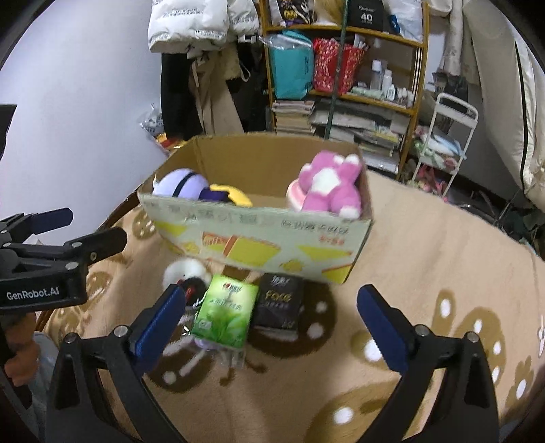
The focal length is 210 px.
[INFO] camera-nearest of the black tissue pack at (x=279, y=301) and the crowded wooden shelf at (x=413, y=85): The black tissue pack
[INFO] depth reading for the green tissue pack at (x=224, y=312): 196 mm
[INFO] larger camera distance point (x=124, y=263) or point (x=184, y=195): Point (x=124, y=263)
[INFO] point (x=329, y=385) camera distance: 168 mm
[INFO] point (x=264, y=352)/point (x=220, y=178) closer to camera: Point (x=264, y=352)
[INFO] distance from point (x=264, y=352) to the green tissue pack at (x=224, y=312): 64 mm
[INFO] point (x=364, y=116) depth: 825 mm
